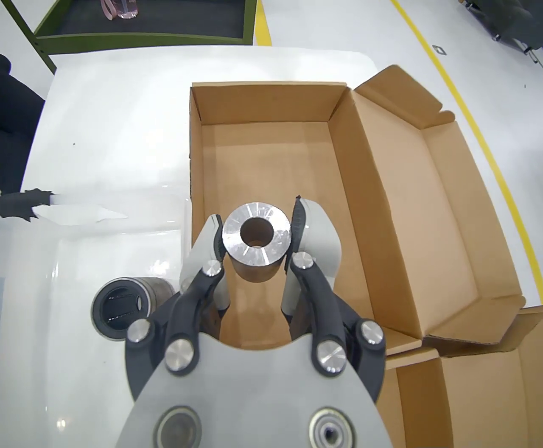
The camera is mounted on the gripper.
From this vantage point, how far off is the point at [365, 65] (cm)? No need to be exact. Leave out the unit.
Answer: 38
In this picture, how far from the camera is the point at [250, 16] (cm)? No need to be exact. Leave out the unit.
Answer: 52
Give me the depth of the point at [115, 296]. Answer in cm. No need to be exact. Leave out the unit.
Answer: 17
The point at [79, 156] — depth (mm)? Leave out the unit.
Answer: 273
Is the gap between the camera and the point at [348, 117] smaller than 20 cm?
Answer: no
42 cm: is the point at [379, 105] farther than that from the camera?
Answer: no
